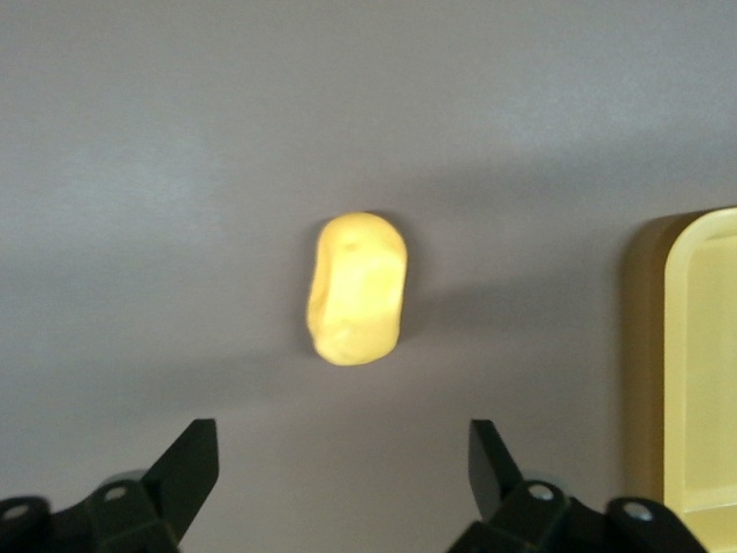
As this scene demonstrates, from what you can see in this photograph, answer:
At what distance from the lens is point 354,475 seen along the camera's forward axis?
1.095 ft

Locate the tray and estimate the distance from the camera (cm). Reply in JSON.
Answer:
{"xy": [705, 381], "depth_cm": 32.0}

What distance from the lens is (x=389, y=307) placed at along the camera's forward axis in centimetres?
27.3

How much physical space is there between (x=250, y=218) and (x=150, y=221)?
2.63 inches

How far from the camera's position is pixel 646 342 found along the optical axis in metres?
0.317

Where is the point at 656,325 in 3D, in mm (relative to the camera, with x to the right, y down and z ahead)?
(200, 31, 310)

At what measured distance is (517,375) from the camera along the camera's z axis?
0.320 metres

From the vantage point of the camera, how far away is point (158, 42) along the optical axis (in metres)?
0.273

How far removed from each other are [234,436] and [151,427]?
6.1 centimetres

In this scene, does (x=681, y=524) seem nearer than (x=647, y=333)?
Yes

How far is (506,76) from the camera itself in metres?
0.281

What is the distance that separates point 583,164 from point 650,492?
0.251 m

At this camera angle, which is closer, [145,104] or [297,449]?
[145,104]

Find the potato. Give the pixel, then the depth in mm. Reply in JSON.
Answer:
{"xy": [355, 289], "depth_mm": 265}

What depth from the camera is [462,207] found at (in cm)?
29.7

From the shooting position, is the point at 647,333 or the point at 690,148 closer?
the point at 690,148

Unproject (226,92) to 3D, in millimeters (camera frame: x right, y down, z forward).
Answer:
(-92, -119, 280)

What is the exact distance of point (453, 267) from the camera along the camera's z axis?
12.00 inches

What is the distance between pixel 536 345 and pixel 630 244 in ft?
0.306
